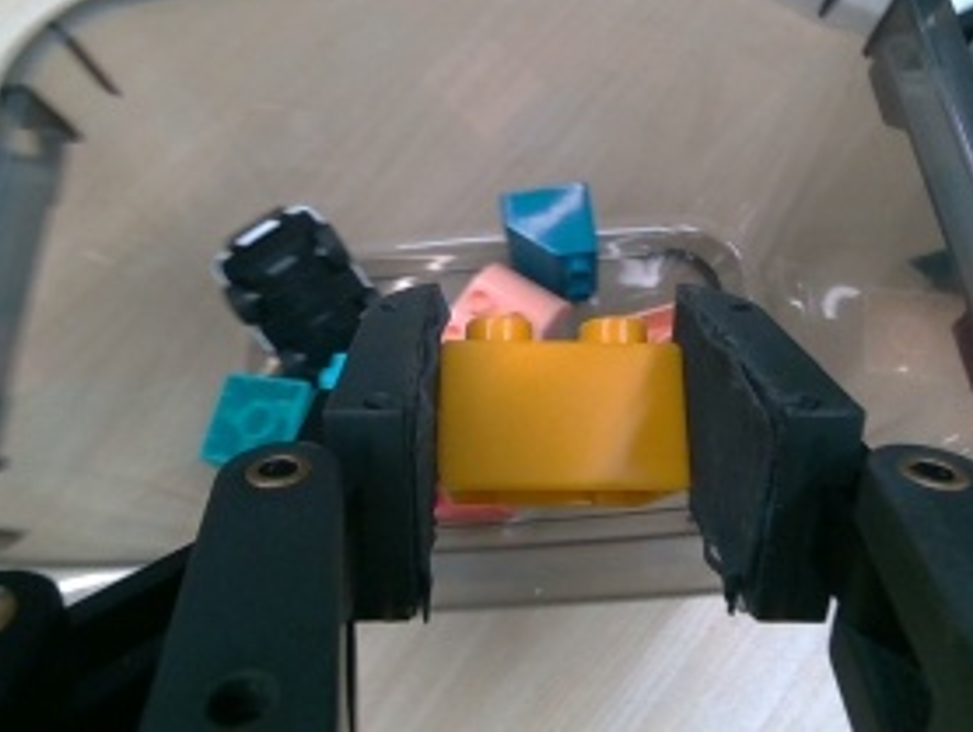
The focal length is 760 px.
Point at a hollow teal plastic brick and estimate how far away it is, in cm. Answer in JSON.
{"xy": [547, 215], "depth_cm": 27.0}
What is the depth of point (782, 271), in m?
0.289
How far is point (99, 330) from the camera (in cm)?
21.2
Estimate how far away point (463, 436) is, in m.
0.096
